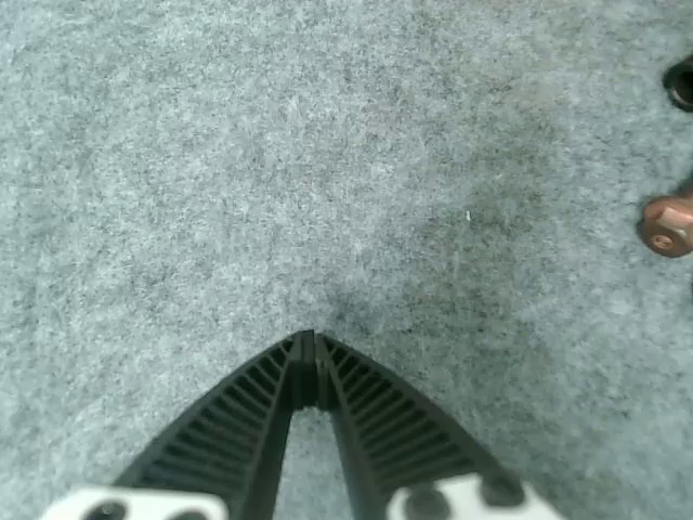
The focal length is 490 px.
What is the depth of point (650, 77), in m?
0.173
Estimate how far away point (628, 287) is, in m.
0.155
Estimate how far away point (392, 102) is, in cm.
17.6
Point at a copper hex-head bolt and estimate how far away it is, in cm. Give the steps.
Pixel: (665, 228)
Edge pixels: (665, 196), (665, 256)
Size in pixels = 256 − 196 = 60 px
Real size ≈ 1.9 cm
Depth = focal length × real size ÷ size in pixels = 490 × 1.9 ÷ 60 = 15.5 cm
